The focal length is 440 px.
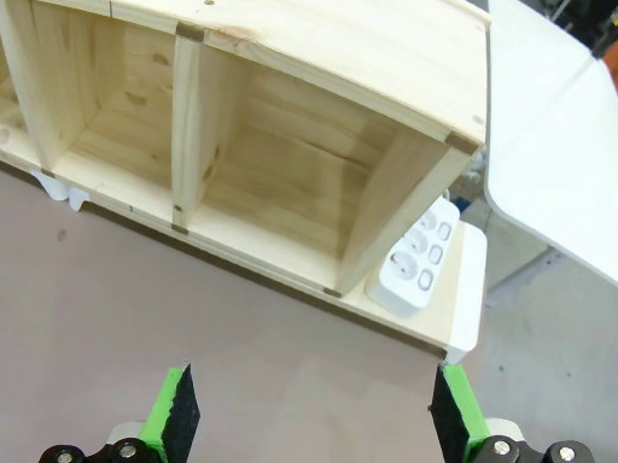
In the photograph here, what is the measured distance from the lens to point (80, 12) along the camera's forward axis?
14.92 inches

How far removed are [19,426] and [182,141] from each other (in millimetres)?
361

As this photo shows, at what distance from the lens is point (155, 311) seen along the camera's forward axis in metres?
0.490

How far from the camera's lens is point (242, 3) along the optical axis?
0.905 feet

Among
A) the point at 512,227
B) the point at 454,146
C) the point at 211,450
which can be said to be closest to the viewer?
the point at 454,146

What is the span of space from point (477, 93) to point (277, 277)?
1.009 ft

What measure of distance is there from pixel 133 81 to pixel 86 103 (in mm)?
88

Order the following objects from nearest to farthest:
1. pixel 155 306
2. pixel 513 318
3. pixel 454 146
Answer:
pixel 454 146 < pixel 155 306 < pixel 513 318

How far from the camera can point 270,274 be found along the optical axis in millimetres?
502

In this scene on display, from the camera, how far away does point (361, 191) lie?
0.563 m

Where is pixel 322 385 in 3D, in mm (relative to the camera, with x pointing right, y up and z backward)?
(17, -183, -499)

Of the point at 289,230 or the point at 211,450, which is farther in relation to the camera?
the point at 289,230

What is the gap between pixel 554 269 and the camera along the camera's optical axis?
77.86 inches

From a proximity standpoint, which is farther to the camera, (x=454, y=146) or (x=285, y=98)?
(x=285, y=98)

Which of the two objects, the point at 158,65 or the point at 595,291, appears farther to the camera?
the point at 595,291

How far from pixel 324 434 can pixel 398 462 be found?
10.2 cm

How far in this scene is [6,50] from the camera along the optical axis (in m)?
0.312

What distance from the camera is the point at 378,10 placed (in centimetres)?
31.3

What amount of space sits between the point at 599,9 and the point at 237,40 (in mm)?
3905

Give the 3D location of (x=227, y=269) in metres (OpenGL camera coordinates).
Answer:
(-0.102, -0.047, -0.541)

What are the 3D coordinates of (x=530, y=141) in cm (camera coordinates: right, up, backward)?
(50.4, 21.0, -89.9)

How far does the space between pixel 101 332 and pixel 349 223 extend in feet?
1.063

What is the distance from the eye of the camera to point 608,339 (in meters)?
1.872
